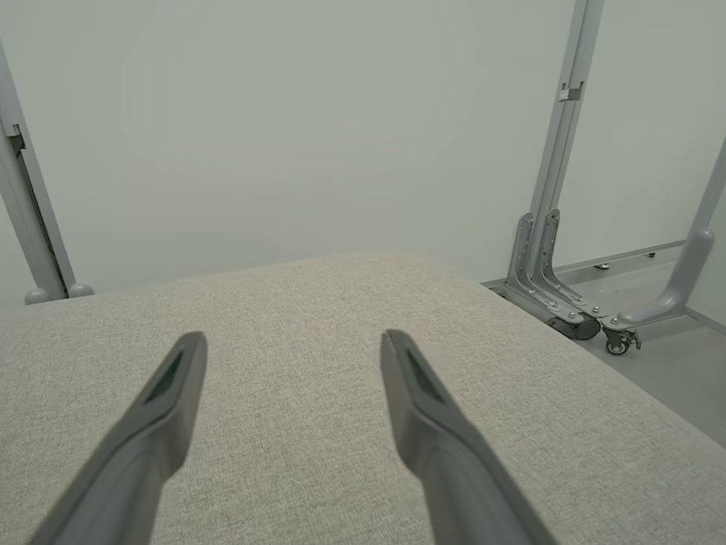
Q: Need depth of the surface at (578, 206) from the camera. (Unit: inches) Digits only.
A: 43.9
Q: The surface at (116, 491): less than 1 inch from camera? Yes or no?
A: No.
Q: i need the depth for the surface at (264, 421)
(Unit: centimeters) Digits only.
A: 24.8
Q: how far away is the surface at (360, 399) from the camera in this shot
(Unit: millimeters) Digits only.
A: 274
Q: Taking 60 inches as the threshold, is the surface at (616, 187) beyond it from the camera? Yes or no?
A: No.
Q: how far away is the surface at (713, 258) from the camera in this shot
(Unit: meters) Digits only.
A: 0.925
